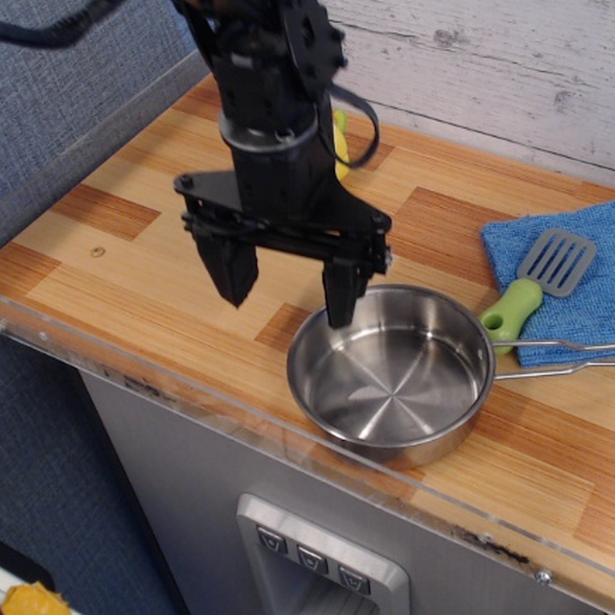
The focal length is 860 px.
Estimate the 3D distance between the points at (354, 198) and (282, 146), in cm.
5.4
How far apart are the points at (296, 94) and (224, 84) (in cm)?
2.8
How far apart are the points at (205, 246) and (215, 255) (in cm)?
0.6
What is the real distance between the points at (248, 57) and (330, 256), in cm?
10.0
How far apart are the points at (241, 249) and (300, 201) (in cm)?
6.4
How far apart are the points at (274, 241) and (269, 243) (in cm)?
0.4
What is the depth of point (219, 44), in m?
0.326
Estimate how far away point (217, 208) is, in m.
0.396
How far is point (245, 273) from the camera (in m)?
0.431
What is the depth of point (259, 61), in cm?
31.8
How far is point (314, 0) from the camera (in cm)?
31.5
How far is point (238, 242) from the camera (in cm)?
41.5
